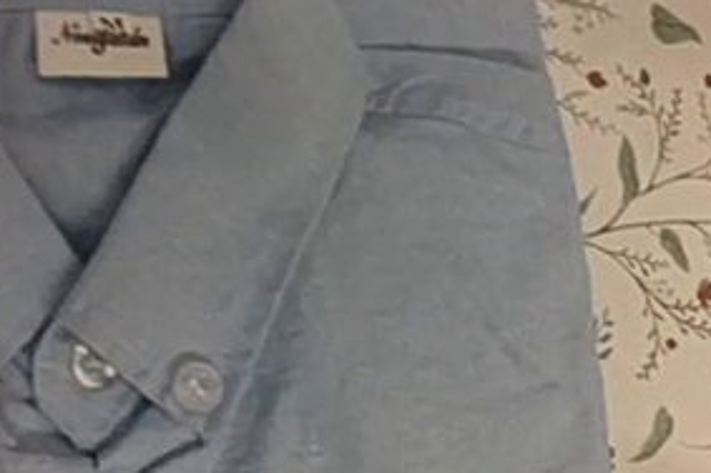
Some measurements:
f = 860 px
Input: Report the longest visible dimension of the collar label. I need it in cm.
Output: 3.3
